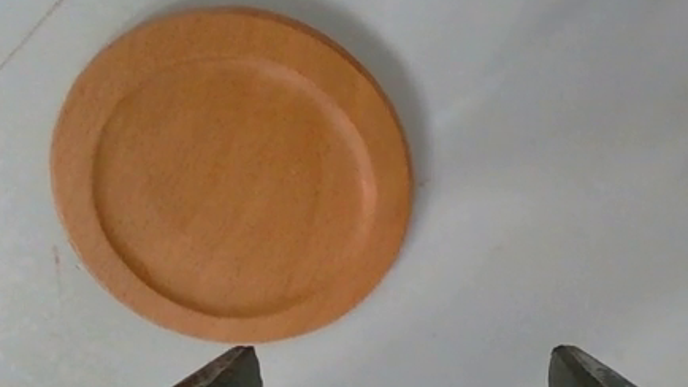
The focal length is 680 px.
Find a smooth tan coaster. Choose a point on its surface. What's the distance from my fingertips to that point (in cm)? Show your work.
Where the fingertips would meet: at (402, 359), depth ≈ 14.9 cm
Smooth tan coaster: at (229, 162), depth ≈ 17.1 cm
Ahead = object depth - fingertip depth = 17.1 - 14.9 = 2.2 cm
Right of the fingertips ≈ -4.4 cm
Down from the fingertips ≈ -4.7 cm
Straight-line distance = √(ahead² + right² + down²) = √(2.2² + (-4.4)² + (-4.7)²) = 6.8 cm
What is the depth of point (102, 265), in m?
0.181
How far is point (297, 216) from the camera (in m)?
0.179
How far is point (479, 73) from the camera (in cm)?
17.1
